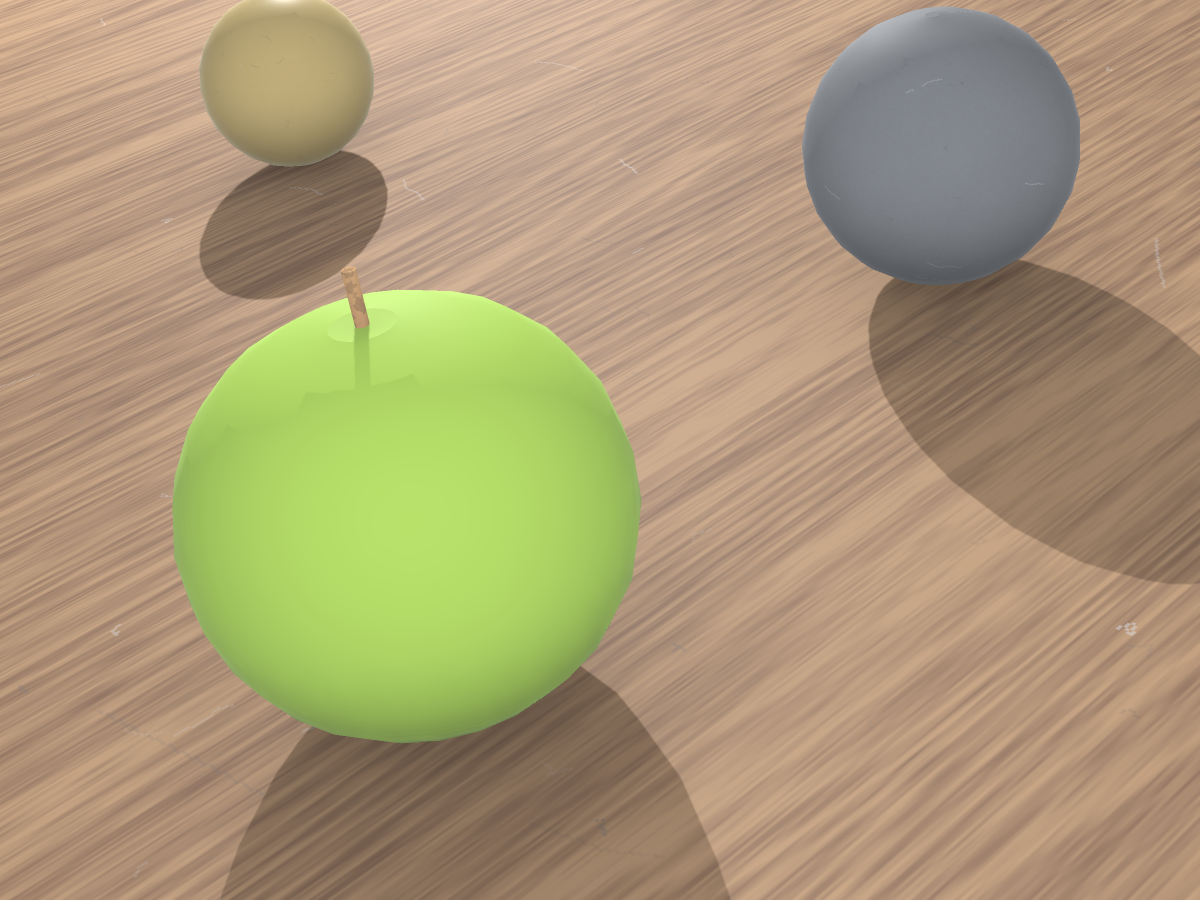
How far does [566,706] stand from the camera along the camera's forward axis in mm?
310

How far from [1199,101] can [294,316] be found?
271 mm

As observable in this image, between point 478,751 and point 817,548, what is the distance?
8.2cm

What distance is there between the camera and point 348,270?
0.278 m

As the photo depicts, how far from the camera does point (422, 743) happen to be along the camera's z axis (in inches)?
12.10

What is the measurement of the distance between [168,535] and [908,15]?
0.211m

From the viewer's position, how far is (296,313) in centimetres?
47.2

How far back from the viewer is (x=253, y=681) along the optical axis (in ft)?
0.934

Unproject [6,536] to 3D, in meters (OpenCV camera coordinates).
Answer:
(-0.137, 0.020, 0.393)

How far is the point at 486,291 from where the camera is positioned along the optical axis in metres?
0.466

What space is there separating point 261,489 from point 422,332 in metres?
0.037

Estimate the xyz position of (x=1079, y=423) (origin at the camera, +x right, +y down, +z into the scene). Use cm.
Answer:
(10.2, -0.6, 36.4)

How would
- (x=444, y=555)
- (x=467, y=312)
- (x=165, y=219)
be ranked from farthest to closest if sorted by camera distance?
(x=165, y=219)
(x=467, y=312)
(x=444, y=555)

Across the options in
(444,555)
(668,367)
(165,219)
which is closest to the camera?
(444,555)

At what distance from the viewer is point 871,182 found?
1.292 ft

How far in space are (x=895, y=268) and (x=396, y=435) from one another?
18.3 cm

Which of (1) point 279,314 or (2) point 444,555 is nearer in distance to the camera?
(2) point 444,555

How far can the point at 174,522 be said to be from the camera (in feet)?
0.945

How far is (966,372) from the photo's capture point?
0.389 m

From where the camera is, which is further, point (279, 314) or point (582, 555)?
point (279, 314)

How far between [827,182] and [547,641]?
17.0cm

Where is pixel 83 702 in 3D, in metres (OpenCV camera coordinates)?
(-0.101, 0.049, 0.334)
